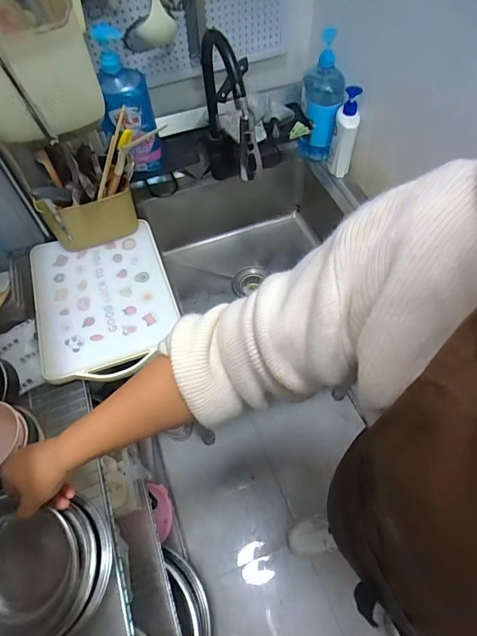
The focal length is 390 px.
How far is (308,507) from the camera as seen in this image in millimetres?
1333

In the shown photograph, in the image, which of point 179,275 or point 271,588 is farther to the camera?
point 271,588

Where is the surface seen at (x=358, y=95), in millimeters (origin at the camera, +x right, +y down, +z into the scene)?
(264, -489, 848)

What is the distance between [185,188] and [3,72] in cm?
50.3

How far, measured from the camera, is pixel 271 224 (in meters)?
1.184

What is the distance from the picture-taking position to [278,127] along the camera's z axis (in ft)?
3.123

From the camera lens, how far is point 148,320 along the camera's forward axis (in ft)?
2.479

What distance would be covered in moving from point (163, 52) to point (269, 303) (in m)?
0.857

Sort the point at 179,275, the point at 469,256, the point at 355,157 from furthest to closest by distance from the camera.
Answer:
the point at 179,275 > the point at 355,157 > the point at 469,256

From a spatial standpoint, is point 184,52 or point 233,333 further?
point 184,52

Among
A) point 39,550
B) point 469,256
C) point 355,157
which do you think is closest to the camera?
point 469,256

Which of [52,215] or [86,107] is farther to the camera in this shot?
[52,215]

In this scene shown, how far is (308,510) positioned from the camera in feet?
4.362

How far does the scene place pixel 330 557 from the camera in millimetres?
1239

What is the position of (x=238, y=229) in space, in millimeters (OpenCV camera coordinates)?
(1, -267, 1167)

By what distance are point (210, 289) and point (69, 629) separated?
0.783 metres

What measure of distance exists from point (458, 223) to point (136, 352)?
602 millimetres

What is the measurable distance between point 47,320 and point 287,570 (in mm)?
1081

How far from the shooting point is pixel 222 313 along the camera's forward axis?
0.403m

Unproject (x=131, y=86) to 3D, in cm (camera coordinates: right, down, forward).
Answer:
(-21.6, -46.6, 77.6)

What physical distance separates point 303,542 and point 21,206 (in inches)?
48.23

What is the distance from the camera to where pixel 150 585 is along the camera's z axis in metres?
0.823

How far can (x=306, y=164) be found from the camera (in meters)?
1.015
